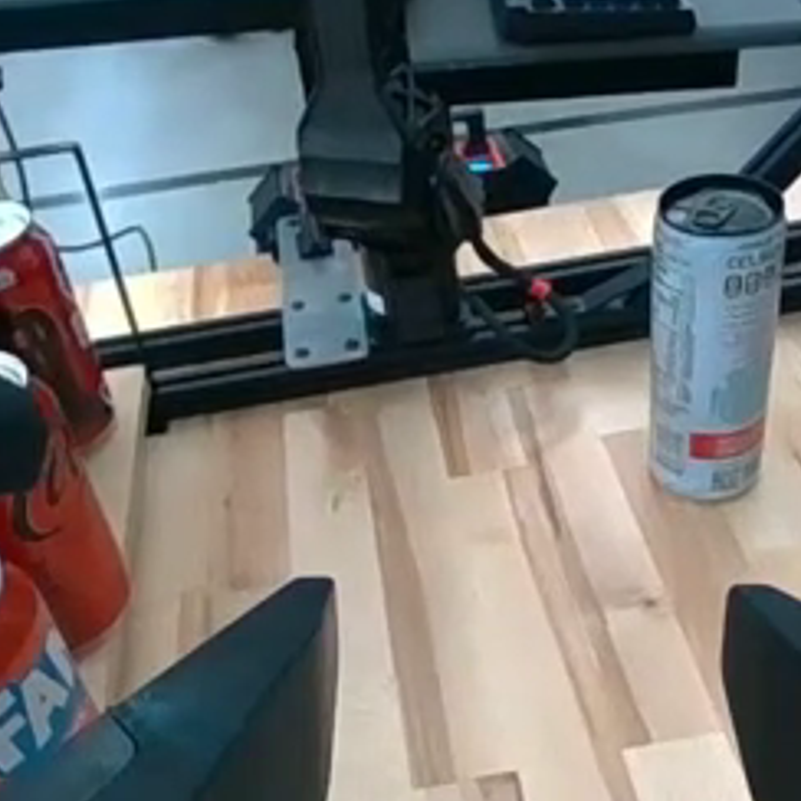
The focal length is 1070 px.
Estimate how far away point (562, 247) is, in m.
0.738
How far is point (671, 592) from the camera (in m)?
0.500
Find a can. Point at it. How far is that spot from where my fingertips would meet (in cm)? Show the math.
Where the fingertips would meet: pixel (535, 626), depth ~ 11.0 cm
Can: pixel (723, 211), depth ~ 46.1 cm
Ahead = object depth - fingertip depth = 46.1 - 11.0 = 35.1 cm
Right of the fingertips ~ 11.5 cm
Down from the fingertips ~ -11.8 cm
Total distance = sqrt(ahead**2 + right**2 + down**2) = sqrt(35.1**2 + 11.5**2 + (-11.8)**2) = 38.8 cm
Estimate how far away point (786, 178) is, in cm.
60.7
